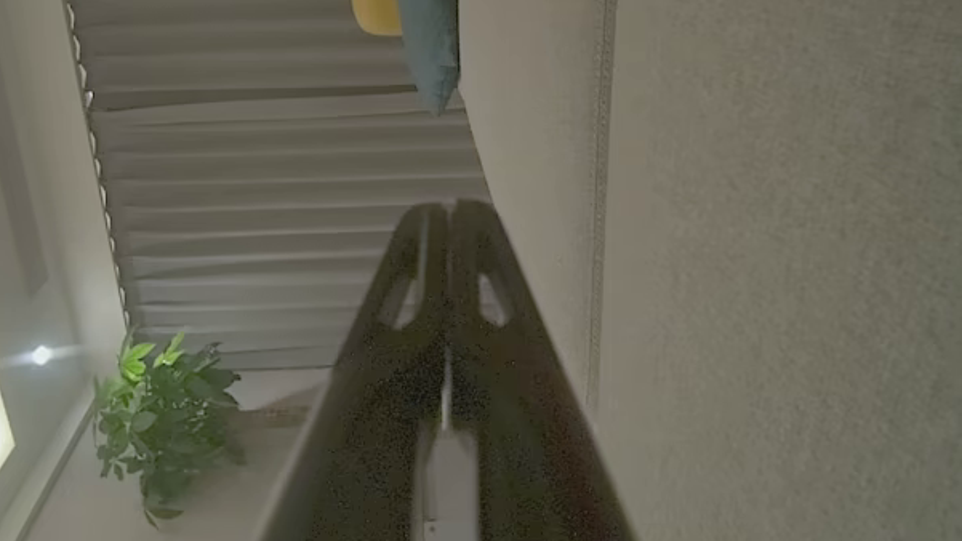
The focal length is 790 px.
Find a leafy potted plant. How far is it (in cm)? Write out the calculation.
Position in the image: (165, 402)
Edge pixels: (103, 469), (225, 368)
Apparent size = sqrt((225 - 103)^2 + (469 - 368)^2) = 158 px
Actual size: about 68.0 cm
Distance from the camera = focal length * actual size / apparent size = 790 * 68.0 / 158 = 340.0 cm
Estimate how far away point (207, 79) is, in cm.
391.8
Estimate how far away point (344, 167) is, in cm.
410.1
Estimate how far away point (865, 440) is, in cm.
19.5
